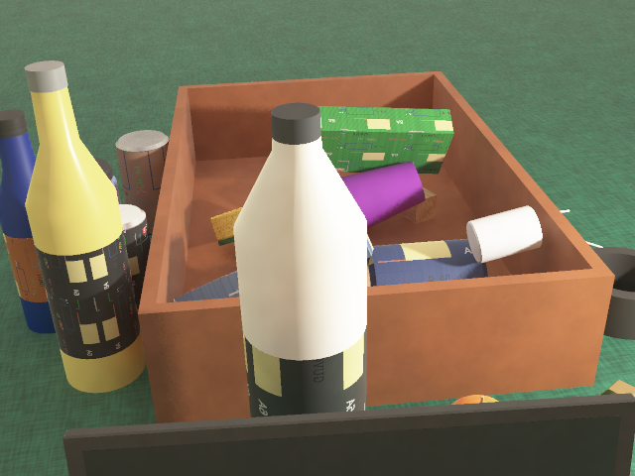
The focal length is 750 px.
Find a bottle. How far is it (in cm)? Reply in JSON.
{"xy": [302, 278], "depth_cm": 46.4}
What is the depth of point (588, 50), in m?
1.671
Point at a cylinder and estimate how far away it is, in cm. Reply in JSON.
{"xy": [504, 234], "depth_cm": 71.3}
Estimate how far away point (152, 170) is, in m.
0.930
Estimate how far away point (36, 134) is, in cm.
130.5
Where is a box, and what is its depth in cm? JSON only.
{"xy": [385, 137], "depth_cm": 90.3}
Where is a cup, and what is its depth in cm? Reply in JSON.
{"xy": [385, 190], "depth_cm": 90.9}
